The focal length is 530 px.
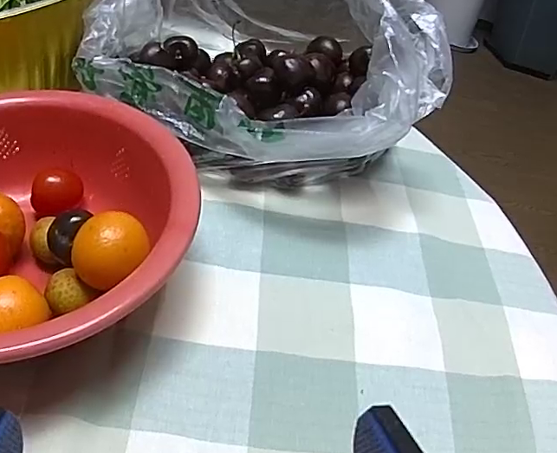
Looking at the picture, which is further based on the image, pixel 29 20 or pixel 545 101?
pixel 545 101

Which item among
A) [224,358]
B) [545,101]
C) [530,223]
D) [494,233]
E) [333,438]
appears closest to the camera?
[333,438]

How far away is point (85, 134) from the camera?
1.000 ft

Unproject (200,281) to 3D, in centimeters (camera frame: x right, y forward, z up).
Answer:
(-4.3, 29.0, -3.1)

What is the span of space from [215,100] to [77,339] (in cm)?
17.5

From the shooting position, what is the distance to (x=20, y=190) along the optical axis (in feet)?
1.01

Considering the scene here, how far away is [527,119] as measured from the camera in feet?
5.62

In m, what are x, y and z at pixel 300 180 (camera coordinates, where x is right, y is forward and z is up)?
(0.015, 0.360, 0.031)

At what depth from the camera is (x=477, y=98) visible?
1.73 meters

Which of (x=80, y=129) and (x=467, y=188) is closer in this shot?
(x=80, y=129)

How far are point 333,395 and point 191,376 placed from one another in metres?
0.07

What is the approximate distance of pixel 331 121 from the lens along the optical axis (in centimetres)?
28.7

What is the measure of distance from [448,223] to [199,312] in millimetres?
200

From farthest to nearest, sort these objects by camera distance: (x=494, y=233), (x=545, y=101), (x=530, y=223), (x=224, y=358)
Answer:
(x=545, y=101)
(x=530, y=223)
(x=494, y=233)
(x=224, y=358)

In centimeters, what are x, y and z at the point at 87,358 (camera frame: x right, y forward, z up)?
(-9.2, 24.0, -6.4)

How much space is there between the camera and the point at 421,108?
30.3cm

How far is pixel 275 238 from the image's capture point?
12.86 inches

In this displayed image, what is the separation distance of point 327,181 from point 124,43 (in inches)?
7.13

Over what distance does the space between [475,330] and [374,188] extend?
0.13m

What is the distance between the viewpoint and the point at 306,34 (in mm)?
432

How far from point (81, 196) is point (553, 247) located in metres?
1.24

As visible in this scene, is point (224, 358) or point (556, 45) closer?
point (224, 358)

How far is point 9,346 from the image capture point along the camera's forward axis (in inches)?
6.81
